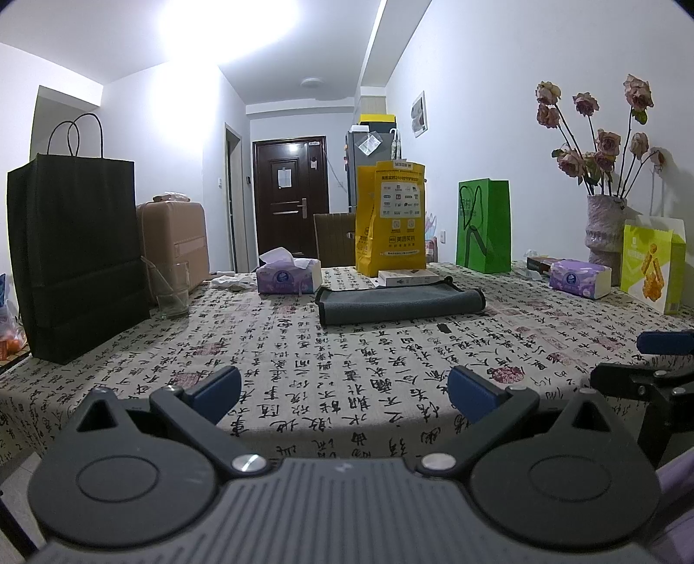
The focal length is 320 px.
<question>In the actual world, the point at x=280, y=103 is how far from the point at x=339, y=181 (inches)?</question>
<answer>roughly 62.4 in</answer>
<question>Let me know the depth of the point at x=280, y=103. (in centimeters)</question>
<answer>roughly 432.0 cm</answer>
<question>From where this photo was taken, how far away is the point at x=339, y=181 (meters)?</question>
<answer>roughly 4.830 m</answer>
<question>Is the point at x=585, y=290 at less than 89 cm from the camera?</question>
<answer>yes</answer>
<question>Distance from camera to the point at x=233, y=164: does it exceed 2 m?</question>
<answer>yes</answer>
